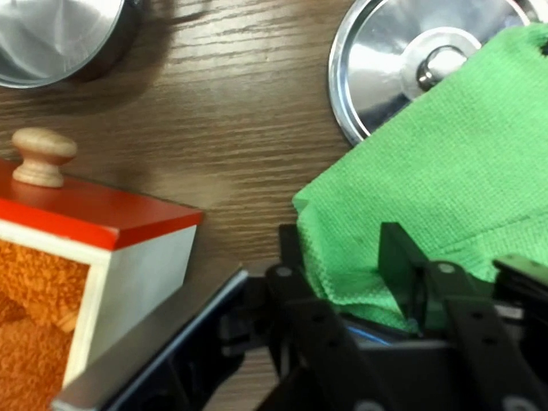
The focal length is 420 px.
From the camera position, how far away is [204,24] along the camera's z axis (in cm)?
21.8

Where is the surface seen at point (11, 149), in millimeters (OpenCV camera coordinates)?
(-155, -33, 248)

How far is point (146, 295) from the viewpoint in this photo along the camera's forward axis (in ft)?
0.574

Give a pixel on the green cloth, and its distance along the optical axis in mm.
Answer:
(514, 165), 177 mm

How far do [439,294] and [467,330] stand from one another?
17 millimetres

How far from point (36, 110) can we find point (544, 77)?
257 millimetres

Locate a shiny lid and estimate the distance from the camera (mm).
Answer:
(389, 62), 201 mm

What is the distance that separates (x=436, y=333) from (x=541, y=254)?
0.351ft

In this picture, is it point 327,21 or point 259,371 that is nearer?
point 259,371

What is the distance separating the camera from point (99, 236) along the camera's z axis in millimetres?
136

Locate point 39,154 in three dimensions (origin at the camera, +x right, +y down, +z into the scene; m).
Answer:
(-0.099, -0.021, 0.178)

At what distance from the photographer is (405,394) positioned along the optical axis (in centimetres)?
7.3

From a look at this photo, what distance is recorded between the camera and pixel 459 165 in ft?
0.590

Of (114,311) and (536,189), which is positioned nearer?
(114,311)

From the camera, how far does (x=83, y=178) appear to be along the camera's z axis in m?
0.238

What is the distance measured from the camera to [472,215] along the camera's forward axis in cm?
17.6

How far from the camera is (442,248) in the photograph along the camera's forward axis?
17.7 centimetres

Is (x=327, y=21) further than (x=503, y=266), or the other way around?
(x=327, y=21)

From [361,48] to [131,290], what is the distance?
5.96 inches
